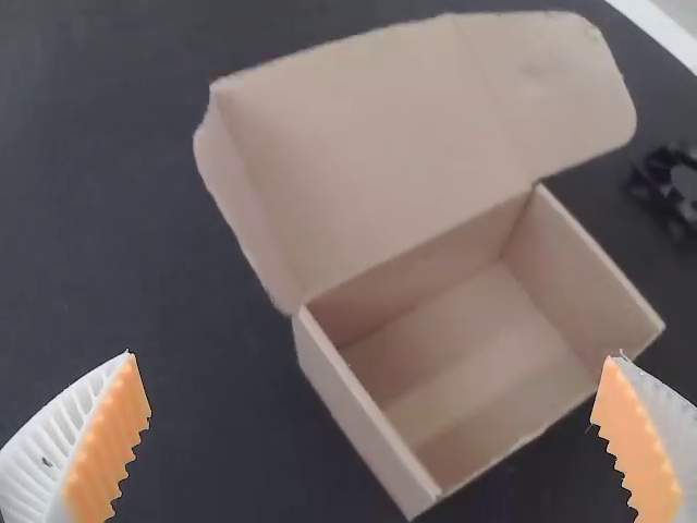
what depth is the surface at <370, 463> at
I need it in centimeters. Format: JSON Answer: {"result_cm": 34.2}
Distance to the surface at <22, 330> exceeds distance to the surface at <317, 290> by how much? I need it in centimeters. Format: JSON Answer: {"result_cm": 6.2}
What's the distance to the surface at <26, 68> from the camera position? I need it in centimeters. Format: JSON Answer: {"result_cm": 54.0}
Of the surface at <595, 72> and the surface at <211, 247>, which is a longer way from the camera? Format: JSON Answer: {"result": "surface at <211, 247>"}
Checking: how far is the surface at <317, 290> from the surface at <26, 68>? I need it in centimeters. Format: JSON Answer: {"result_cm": 50.3}
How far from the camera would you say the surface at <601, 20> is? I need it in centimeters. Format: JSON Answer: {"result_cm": 67.2}
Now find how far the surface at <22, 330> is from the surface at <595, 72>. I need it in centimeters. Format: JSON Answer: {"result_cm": 42.8}
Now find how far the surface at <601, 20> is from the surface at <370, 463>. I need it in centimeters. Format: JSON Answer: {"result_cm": 63.0}
